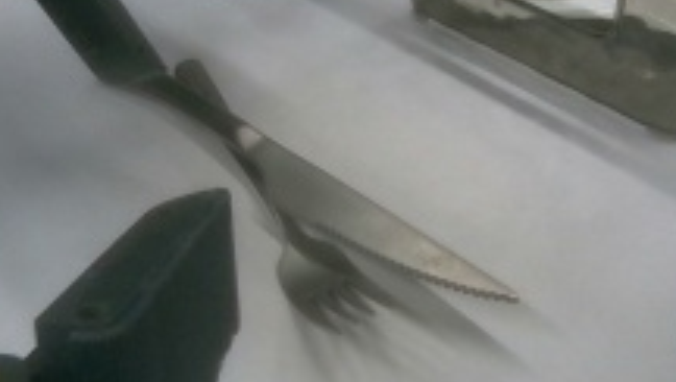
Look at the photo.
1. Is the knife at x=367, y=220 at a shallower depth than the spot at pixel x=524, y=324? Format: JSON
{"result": false}
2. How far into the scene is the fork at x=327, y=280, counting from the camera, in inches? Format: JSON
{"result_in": 8.9}
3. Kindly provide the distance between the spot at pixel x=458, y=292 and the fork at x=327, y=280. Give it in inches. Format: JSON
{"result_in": 1.7}
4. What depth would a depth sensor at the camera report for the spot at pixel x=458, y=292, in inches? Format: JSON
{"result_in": 8.5}
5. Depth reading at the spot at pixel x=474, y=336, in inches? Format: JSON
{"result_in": 8.0}
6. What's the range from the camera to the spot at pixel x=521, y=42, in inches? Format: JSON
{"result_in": 11.1}
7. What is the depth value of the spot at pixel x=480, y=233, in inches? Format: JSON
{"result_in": 9.1}
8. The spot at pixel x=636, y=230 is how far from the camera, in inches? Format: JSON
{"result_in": 8.7}
